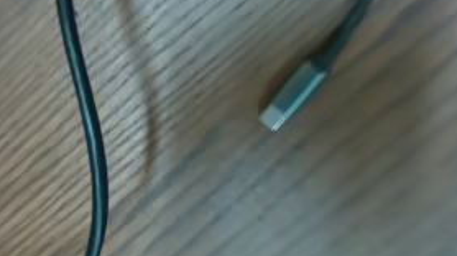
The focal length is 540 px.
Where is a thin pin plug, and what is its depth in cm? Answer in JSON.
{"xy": [301, 84], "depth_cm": 20.2}
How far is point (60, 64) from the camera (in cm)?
21.5
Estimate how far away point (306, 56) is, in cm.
20.0
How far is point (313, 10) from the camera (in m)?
0.195
